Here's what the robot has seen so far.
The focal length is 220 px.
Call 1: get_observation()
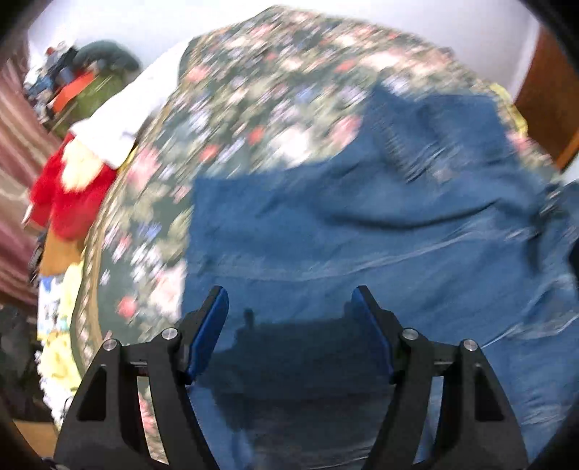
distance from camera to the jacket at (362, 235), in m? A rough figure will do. 0.19m
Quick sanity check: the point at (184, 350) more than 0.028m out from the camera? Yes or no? Yes
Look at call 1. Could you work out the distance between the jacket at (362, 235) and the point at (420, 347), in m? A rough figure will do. 0.13m
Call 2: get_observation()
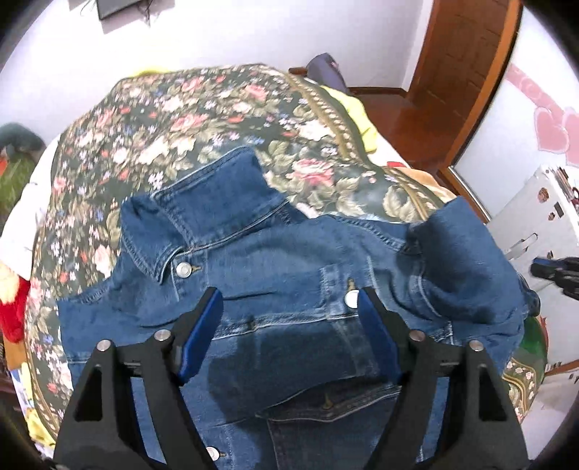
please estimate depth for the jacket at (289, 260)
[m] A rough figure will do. 0.22m
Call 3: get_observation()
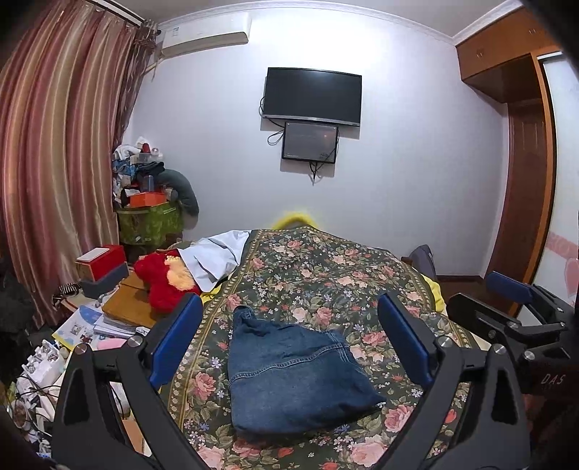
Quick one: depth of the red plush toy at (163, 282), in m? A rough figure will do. 0.61m
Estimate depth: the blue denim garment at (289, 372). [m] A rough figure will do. 0.33m
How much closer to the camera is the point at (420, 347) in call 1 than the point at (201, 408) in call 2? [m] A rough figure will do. 0.08m
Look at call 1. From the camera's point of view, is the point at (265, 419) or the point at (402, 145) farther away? The point at (402, 145)
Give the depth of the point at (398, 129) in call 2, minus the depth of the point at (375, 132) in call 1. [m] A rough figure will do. 1.19m
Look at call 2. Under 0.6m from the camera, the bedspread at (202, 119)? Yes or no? Yes
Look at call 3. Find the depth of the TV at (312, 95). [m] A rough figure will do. 1.44m
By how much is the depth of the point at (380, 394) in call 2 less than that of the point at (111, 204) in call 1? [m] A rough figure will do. 0.07m
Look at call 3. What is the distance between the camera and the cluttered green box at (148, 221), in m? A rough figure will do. 1.39m
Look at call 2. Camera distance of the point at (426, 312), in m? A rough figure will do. 0.17m
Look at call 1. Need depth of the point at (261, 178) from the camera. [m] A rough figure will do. 0.23m
